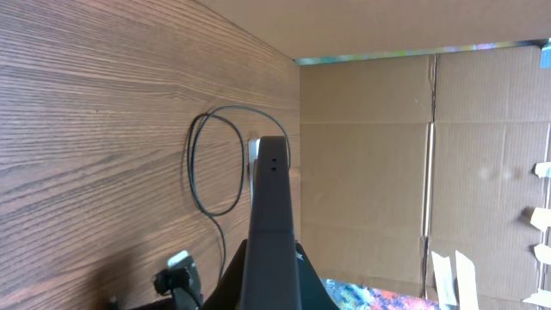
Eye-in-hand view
Query: what depth is pixel [213, 148] at
Reply in plain English.
Result: It's 55.3 centimeters away.
Query: Is the camera more than 200 centimeters away from pixel [525, 191]?
Result: no
Query: I want to know how far pixel [85, 164] is from the camera. Reply in plain English.
Result: Somewhere near 32.3 centimeters.
Query: Tell me: pixel [442, 75] or pixel [364, 264], which is nearer the camera? Reply in plain English.
Result: Pixel [442, 75] sits closer.
Query: For pixel [89, 142] and pixel [404, 101], which is farther from the camera? Reply in plain English.
Result: Pixel [404, 101] lies farther out.
Query: What's the length of the vector from pixel [213, 148] to pixel [85, 164]? Reply in plain English.
Result: It's about 25.1 centimeters.
